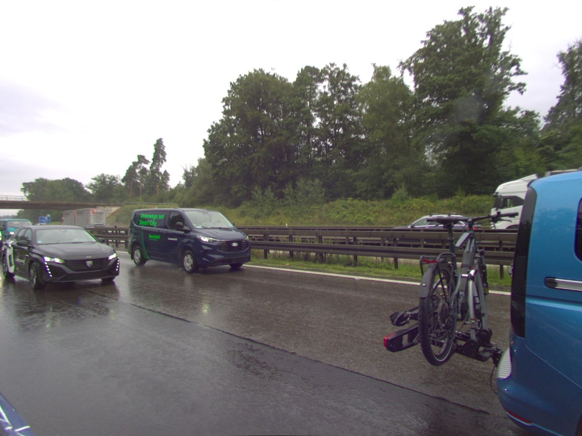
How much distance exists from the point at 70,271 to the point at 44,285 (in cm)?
99

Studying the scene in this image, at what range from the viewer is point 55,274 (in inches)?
314

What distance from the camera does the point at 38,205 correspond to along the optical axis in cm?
7806

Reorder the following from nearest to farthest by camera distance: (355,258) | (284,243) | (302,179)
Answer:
(355,258)
(284,243)
(302,179)

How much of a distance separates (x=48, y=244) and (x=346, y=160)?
49963mm

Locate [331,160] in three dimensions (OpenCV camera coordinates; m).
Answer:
(6.68, -9.39, 60.57)

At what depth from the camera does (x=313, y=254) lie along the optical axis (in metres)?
13.4

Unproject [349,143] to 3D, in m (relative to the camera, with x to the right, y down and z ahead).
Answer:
(9.60, -12.02, 60.42)

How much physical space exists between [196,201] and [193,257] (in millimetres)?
69615

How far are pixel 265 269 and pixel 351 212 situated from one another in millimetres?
31755

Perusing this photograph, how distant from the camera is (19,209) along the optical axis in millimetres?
76614

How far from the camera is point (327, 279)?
11.8 metres

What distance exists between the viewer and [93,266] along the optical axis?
846cm

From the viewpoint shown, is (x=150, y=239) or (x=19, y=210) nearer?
(x=150, y=239)

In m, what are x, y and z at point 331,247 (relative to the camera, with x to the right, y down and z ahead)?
(1.28, 0.90, 11.54)

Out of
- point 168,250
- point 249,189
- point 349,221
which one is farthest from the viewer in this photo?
point 249,189

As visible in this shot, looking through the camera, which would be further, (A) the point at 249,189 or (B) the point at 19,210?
(B) the point at 19,210

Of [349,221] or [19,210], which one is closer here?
[349,221]

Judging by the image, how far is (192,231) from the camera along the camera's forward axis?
10973 millimetres

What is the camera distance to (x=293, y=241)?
13.2 metres

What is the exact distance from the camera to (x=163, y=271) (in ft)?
36.6

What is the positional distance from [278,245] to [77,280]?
660cm

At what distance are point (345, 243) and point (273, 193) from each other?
46.8m
